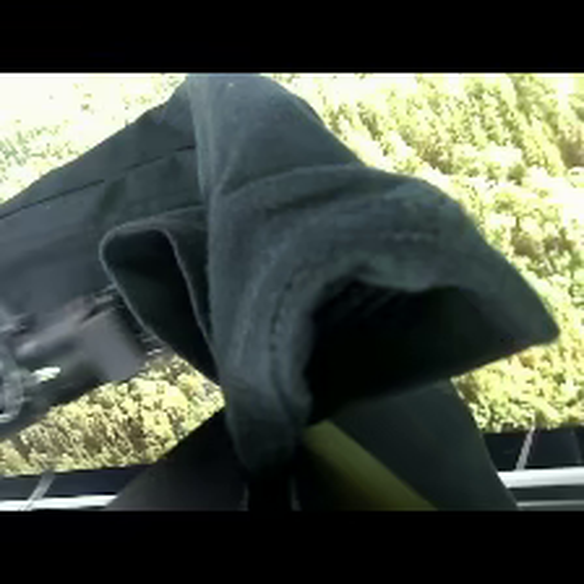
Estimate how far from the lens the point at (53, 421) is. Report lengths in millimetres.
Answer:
652 millimetres.
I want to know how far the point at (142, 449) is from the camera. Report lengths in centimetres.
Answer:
61.5 centimetres.
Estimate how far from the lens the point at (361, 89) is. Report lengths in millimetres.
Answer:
402 millimetres.
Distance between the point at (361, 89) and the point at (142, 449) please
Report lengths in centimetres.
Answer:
40.3 centimetres.
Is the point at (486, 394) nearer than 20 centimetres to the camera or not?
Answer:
No.
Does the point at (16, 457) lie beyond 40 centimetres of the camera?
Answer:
Yes.
